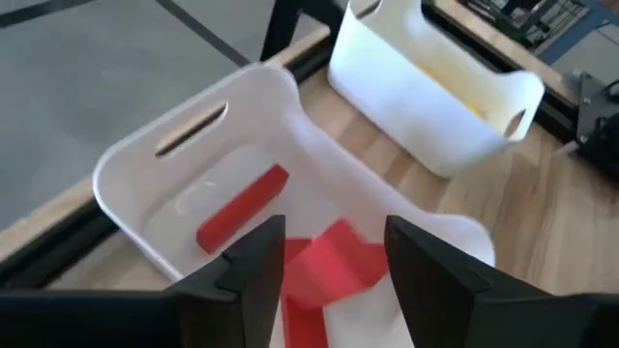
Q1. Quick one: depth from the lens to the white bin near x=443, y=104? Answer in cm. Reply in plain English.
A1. Maybe 26.8 cm.

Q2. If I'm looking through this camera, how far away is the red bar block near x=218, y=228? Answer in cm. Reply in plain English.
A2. That's 20.5 cm.

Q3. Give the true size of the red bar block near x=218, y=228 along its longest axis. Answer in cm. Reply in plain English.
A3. It's about 7.9 cm long.

